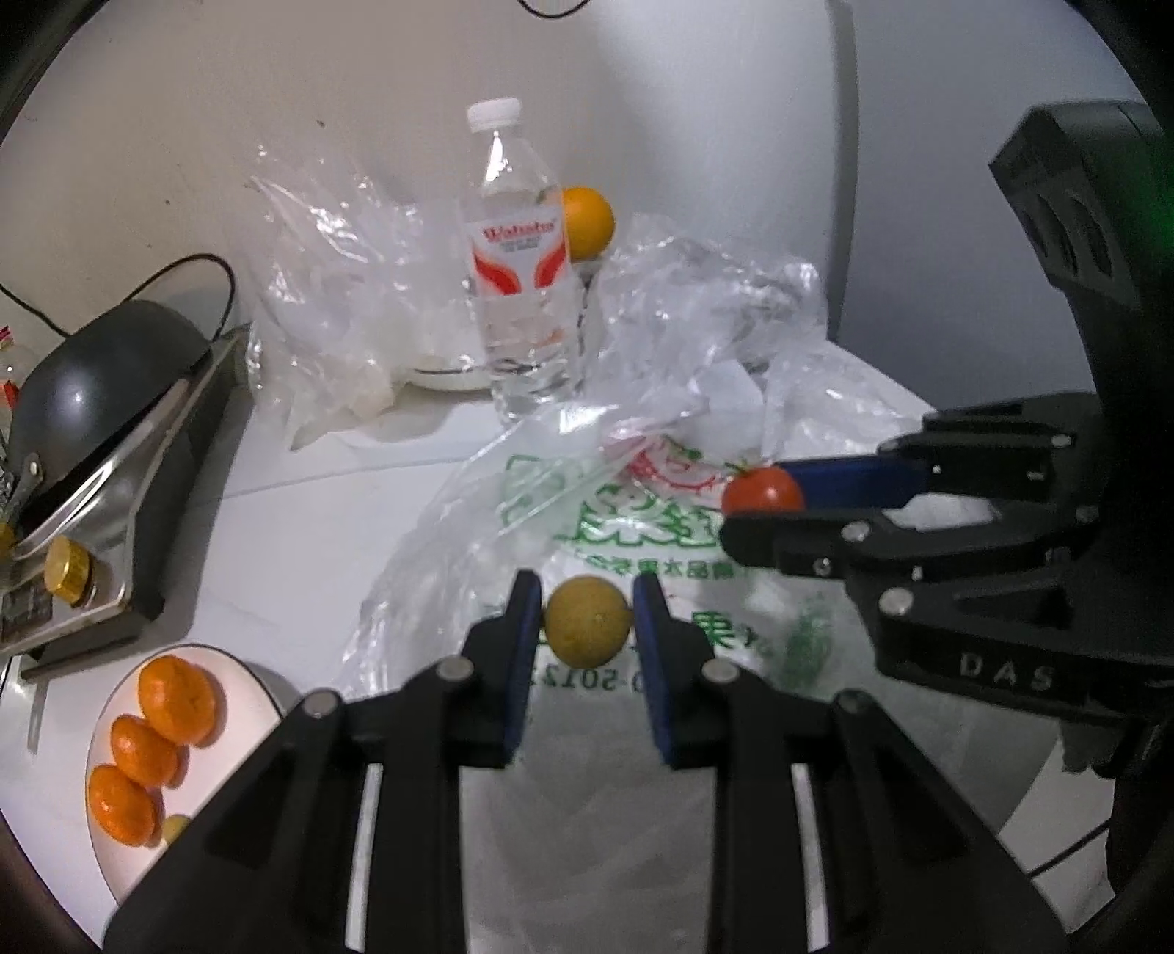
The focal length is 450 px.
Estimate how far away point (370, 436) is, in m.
0.339
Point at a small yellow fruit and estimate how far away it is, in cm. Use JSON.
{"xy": [588, 617], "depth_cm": 11.2}
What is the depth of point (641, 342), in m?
0.237
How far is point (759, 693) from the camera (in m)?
0.068
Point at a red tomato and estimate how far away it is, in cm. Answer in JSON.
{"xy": [768, 488], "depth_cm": 13.4}
